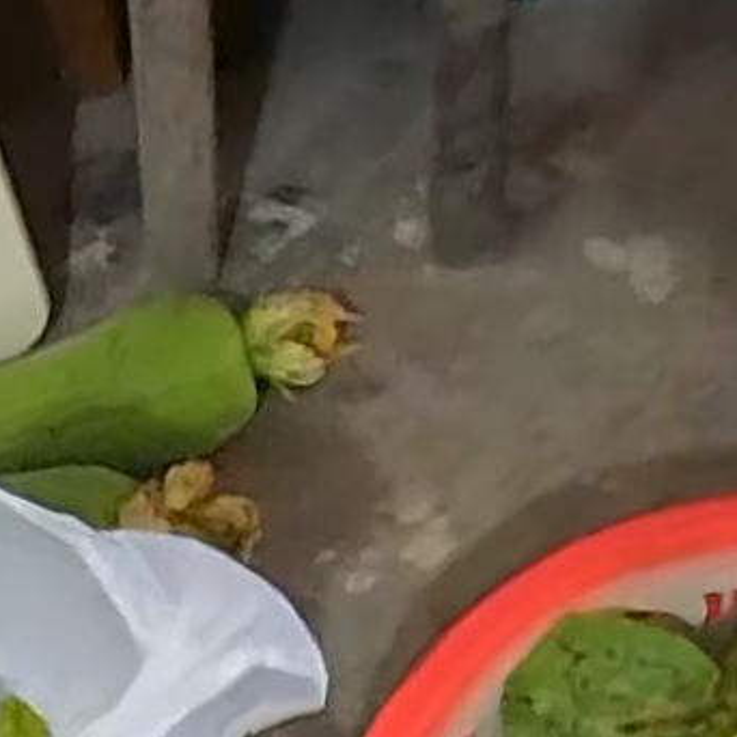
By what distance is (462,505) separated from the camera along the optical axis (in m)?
0.67

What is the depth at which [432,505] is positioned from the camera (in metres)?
0.67

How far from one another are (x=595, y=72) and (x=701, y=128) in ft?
0.22

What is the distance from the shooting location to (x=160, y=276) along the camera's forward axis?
0.72 m

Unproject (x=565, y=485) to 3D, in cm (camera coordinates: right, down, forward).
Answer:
(9.3, 5.6, 67.2)

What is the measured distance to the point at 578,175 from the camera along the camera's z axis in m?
0.81

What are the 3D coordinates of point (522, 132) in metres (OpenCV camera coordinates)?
(0.085, -0.130, 0.797)

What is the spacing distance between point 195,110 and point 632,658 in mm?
315

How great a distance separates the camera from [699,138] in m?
0.81

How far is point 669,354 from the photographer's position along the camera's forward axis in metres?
0.71

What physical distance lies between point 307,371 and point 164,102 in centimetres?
14.0

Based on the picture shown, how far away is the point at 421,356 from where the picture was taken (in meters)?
0.72

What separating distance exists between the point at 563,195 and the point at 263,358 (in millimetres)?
223

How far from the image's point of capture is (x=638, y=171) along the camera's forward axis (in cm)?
80.8

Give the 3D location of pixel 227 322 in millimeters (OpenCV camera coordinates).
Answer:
(-65, -21, 650)

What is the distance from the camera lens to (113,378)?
63.9cm
